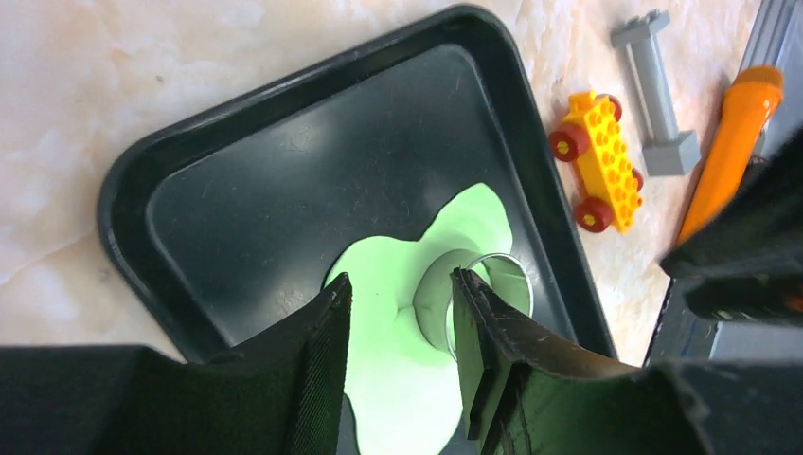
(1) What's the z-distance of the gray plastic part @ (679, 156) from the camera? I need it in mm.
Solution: 355 millimetres.
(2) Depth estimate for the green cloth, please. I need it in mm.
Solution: 252 millimetres.
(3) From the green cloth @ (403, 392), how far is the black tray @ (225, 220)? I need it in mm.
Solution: 146 millimetres.
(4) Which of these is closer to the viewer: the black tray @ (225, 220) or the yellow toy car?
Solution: The black tray.
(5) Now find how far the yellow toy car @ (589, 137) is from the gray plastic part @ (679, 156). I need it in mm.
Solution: 126 millimetres.
